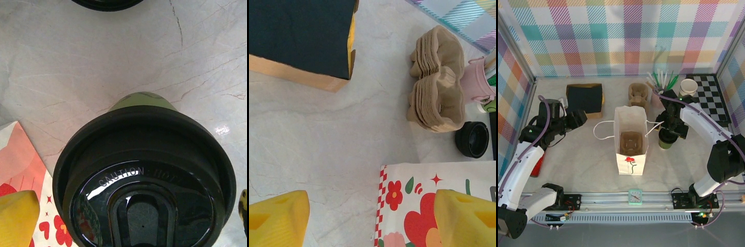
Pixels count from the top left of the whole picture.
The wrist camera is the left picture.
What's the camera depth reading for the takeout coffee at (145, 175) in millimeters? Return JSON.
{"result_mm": 77}

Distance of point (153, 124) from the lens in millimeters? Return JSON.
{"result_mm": 85}

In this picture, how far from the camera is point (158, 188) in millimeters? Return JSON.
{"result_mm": 79}

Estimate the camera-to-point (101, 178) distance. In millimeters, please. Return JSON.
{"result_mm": 80}

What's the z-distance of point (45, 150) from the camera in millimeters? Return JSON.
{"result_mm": 221}

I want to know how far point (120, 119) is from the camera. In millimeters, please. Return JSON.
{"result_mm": 85}

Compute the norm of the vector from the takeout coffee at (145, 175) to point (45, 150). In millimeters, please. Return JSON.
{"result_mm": 171}

